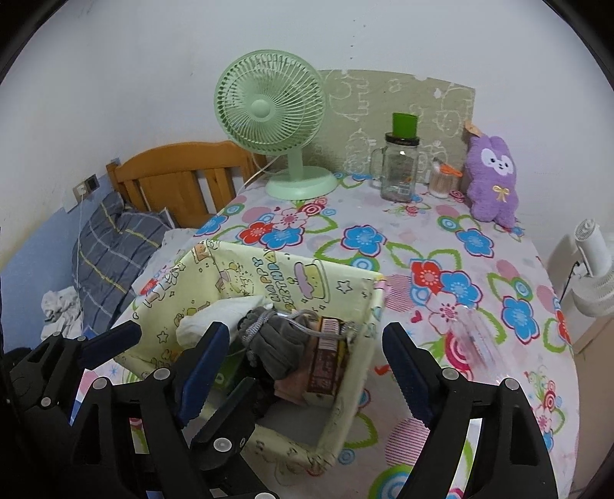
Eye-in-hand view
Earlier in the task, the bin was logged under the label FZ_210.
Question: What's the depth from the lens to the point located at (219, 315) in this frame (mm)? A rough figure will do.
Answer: 201 millimetres

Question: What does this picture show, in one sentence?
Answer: Black gripper parts are in front of a table with a floral cover, which holds an open box of assorted items, a green fan, a jar and a purple plush toy.

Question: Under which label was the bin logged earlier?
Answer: The bin was logged under the label FZ_210.

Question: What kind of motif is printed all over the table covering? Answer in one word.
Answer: Flowers

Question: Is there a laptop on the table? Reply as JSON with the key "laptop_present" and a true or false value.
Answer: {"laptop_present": false}

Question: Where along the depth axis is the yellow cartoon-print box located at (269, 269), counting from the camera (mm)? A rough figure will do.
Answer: 228 millimetres

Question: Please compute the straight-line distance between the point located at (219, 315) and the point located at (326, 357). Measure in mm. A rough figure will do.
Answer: 101 millimetres

